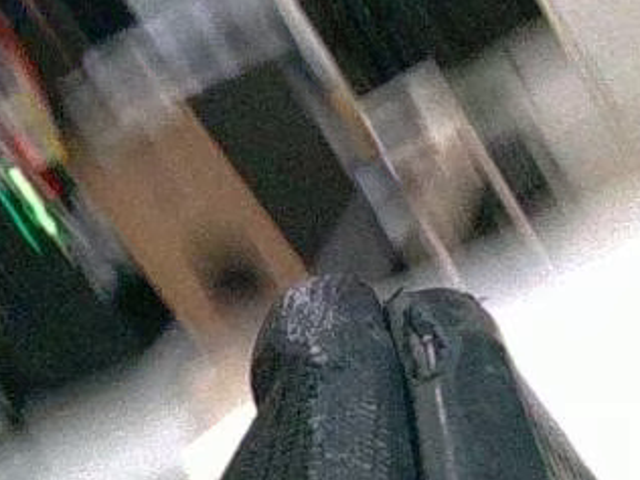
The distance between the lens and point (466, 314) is 0.082 meters.
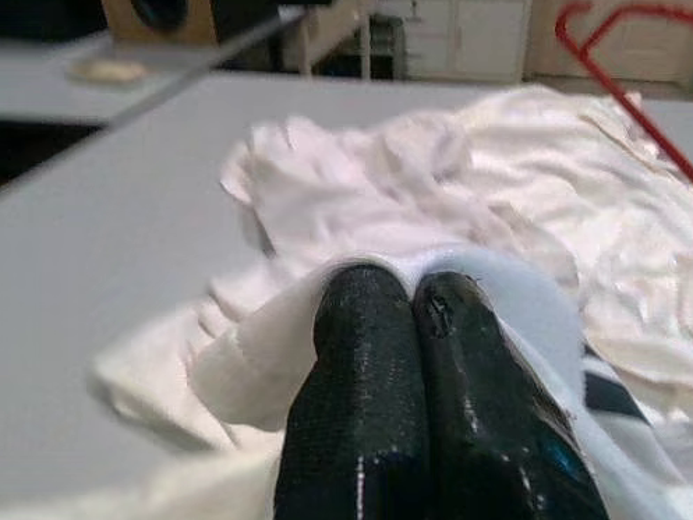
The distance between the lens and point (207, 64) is 0.881 meters.
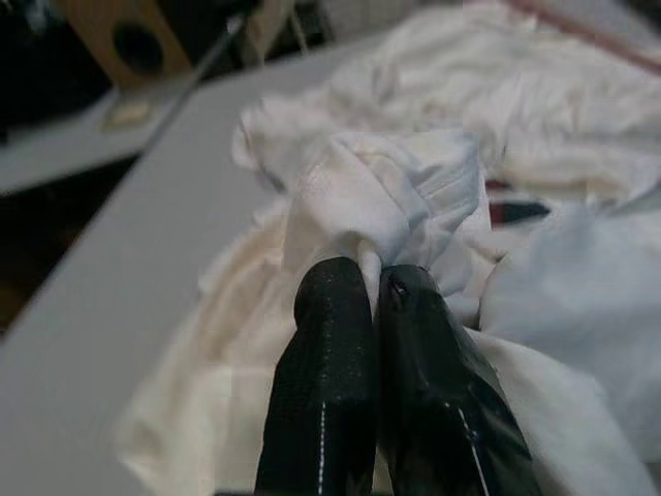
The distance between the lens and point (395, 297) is 0.078 meters.
